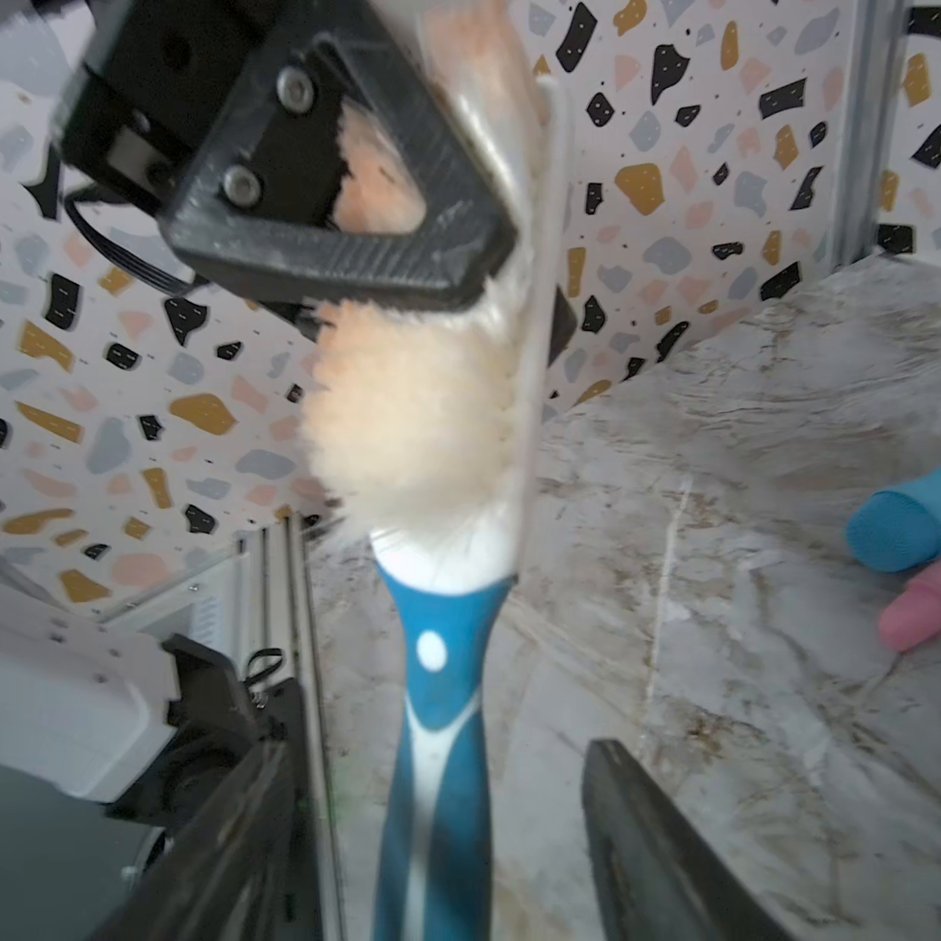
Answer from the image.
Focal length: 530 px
**From the tips of the fingers, how far is it to the scrub brush at column 426, row 403?**
0.061 m

